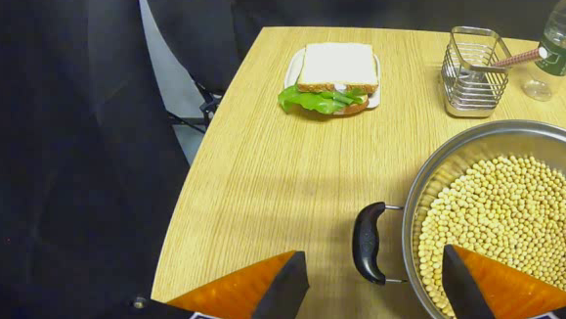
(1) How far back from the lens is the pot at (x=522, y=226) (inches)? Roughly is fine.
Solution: 10 inches
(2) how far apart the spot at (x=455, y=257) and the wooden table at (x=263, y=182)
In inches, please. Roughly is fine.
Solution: 10 inches
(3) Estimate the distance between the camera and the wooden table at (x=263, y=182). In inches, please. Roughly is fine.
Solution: 14 inches
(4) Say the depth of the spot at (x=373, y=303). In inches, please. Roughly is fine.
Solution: 10 inches
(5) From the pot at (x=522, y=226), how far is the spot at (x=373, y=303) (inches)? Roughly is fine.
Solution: 7 inches
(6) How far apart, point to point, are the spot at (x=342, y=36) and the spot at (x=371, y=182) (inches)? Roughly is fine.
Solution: 14 inches
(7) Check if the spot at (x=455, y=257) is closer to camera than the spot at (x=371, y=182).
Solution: Yes
